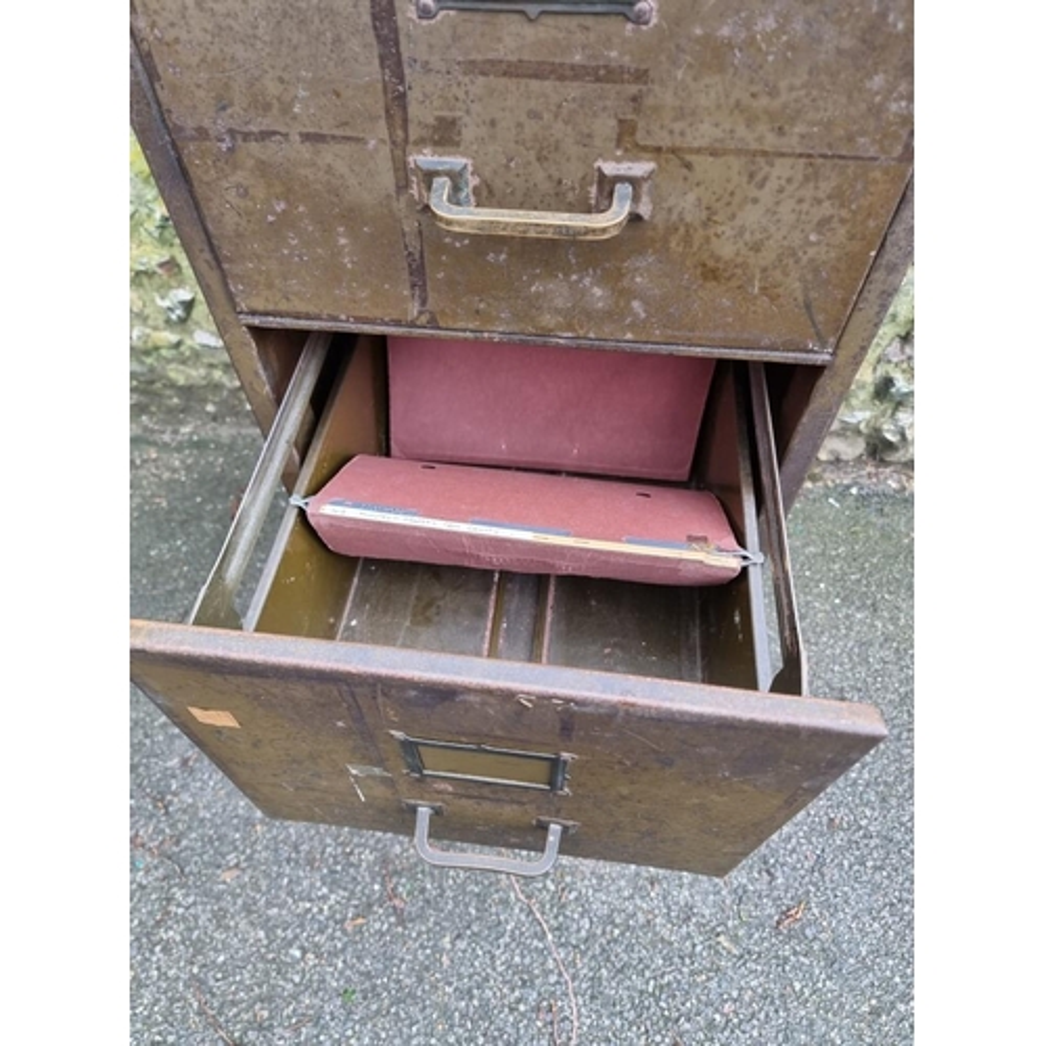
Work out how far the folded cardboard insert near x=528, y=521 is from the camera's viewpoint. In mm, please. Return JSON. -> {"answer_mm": 881}
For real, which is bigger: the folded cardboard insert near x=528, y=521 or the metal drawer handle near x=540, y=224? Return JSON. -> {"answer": "folded cardboard insert"}
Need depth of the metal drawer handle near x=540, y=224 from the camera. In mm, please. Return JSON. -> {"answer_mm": 621}
